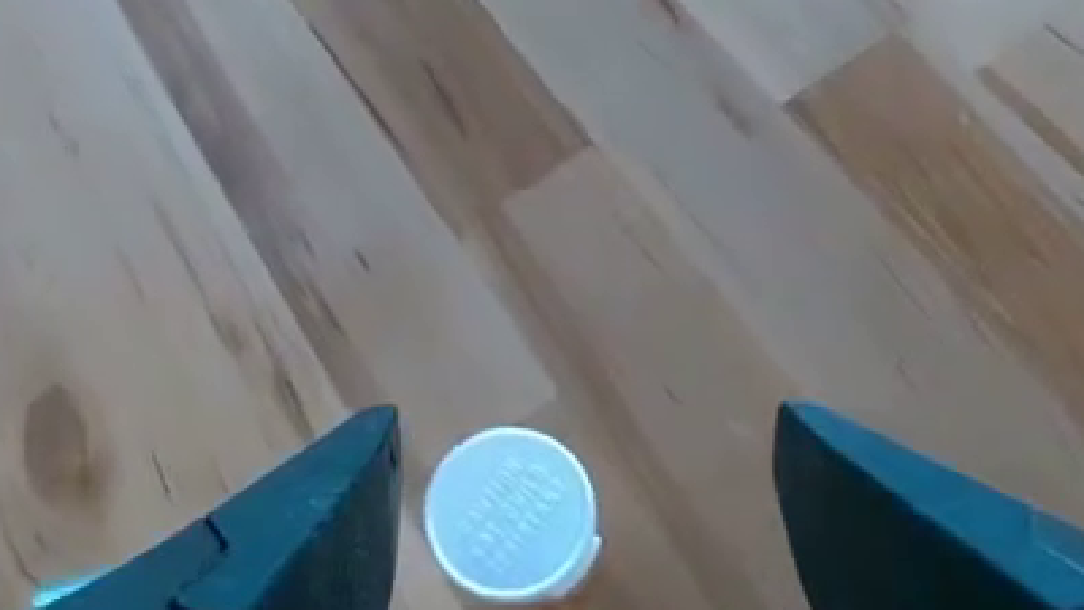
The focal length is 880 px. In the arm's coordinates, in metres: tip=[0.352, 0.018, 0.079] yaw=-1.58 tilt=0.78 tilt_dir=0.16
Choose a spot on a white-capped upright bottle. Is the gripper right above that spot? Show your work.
White-capped upright bottle: at (508, 516)
Spot straight below the gripper: (636, 538)
Offset right in the image ~ -0.017 m
Offset up in the image ~ -0.005 m (as if seen from straight overhead; perspective puts the point's pixel above the landing spot)
Image right, in the arm's axes = (cos(yaw), sin(yaw)) = (cos(-1.58), sin(-1.58)) = (-0.009, -1.000)
Image up, in the arm's axes = (-sin(yaw), cos(yaw)) = (1.000, -0.009)
Move = offset right * image right + offset up * image up = -0.017 * (-0.009, -1.000) + (-0.005) * (1.000, -0.009) = (-0.005, 0.017) m
Target = tip + move = (0.352, 0.018) + (-0.005, 0.017) = (0.347, 0.035) m
Length of the move = sqrt((-0.005)**2 + 0.017**2) = 0.018 m
Lined up (within 0.02 m)? 0.018 < 0.02, so yes
